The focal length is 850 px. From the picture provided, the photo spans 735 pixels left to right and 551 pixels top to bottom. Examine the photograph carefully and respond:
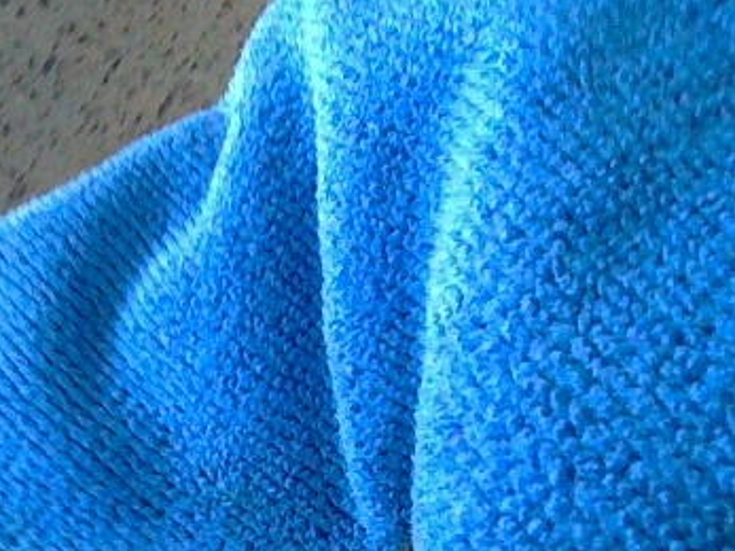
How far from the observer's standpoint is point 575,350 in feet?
0.220

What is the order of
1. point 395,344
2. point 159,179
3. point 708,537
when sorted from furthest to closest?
point 159,179 > point 395,344 > point 708,537

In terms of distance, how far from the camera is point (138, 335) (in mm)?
112

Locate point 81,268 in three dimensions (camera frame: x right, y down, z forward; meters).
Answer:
(-0.040, -0.001, 0.117)

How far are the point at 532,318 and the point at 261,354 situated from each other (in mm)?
46

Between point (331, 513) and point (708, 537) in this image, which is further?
point (331, 513)

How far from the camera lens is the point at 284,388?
0.339ft

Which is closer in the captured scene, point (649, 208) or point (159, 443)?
point (649, 208)

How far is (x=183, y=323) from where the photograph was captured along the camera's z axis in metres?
0.110

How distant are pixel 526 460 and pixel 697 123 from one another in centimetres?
3.5

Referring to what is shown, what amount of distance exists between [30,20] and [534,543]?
0.179m

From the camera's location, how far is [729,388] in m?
0.064

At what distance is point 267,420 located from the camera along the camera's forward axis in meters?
0.102

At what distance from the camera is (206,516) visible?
99mm

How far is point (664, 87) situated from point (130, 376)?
73 mm

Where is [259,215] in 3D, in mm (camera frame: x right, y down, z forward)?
(-14, -8, 111)

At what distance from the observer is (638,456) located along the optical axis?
0.205 ft

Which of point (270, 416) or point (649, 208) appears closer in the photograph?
point (649, 208)

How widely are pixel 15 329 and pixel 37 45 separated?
0.104m

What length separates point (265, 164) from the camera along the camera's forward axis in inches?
4.40

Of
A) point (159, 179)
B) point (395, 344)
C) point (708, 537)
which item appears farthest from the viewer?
point (159, 179)

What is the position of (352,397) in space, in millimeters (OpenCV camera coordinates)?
(-2, 14, 93)
